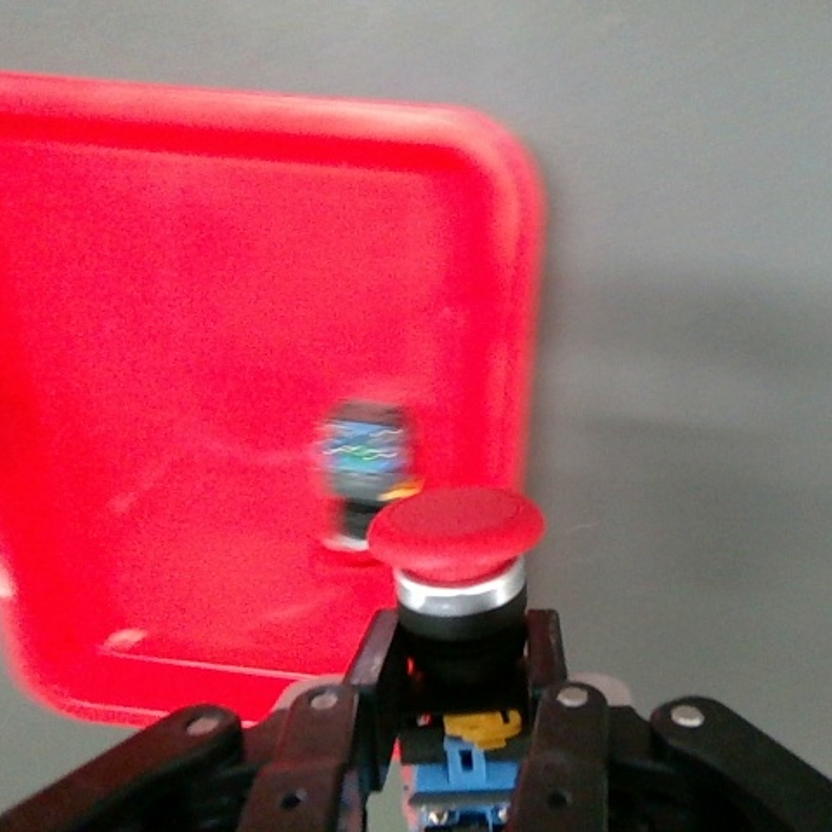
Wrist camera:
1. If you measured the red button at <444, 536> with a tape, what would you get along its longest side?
Approximately 3.7 cm.
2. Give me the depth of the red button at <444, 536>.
Approximately 14.2 cm.
